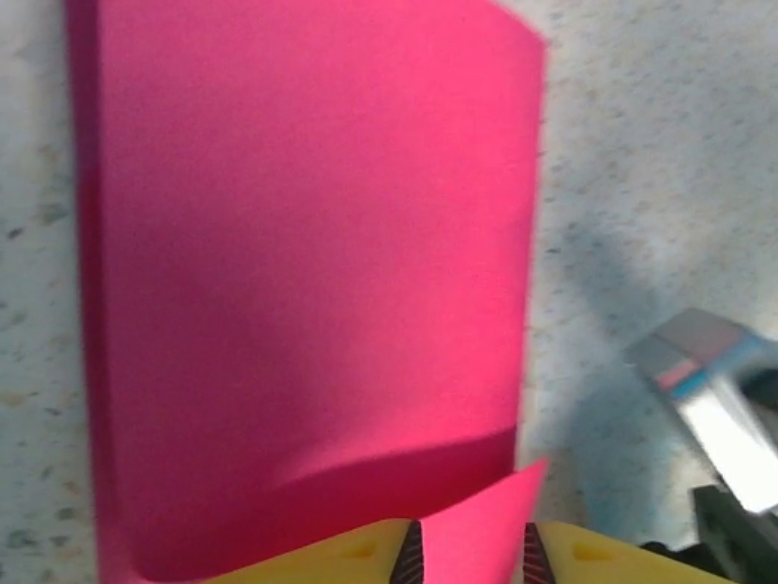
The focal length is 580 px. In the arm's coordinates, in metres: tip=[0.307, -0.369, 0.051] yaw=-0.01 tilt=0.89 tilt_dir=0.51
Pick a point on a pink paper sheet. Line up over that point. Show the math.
Pink paper sheet: at (305, 230)
Where the gripper would land: (338, 491)
Gap right in the image ≈ -0.007 m
Gap up in the image ≈ 0.052 m
Image right, in the arm's axes = (cos(yaw), sin(yaw)) = (cos(-0.01), sin(-0.01)) = (1.000, -0.010)
Image up, in the arm's axes = (-sin(yaw), cos(yaw)) = (0.010, 1.000)
Move = gap right × image right + gap up × image up = -0.007 × (1.000, -0.010) + 0.052 × (0.010, 1.000) = (-0.006, 0.052) m
Target = tip + move = (0.307, -0.369) + (-0.006, 0.052) = (0.301, -0.317) m
Distance to move = √((-0.006)² + 0.052²) = 0.052 m
Lined up before moving (within 0.02 m)? 0.052 ≥ 0.02, so no
